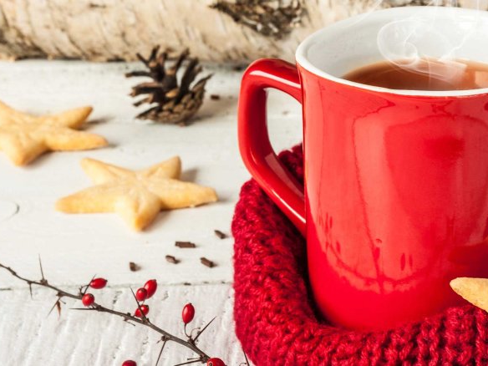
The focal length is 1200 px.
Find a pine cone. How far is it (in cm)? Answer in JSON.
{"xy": [169, 87], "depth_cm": 59.8}
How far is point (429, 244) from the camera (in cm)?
34.9
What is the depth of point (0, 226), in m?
0.503
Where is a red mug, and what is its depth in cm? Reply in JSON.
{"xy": [416, 165], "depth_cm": 33.9}
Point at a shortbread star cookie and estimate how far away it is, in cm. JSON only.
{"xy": [136, 191], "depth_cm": 50.5}
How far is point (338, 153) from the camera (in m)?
0.350
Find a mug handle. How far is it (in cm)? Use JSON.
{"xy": [260, 140], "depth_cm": 40.1}
